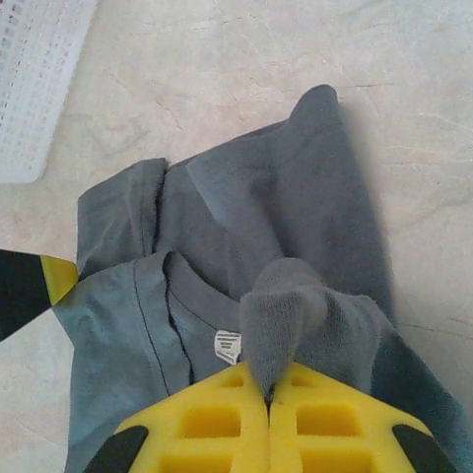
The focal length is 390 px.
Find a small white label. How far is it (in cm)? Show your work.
Pixel: (226, 340)
Endpoints: (224, 361), (230, 332)
Apparent size = sqrt((230 - 224)^2 + (361 - 332)^2) = 30 px
Actual size: about 1.7 cm
Depth = focal length * actual size / apparent size = 390 * 1.7 / 30 = 22.1 cm
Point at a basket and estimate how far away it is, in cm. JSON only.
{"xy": [16, 48], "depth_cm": 34.9}
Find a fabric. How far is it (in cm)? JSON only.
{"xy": [178, 240], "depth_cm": 27.9}
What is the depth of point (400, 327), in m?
0.190
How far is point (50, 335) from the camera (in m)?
0.373
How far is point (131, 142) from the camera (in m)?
0.343
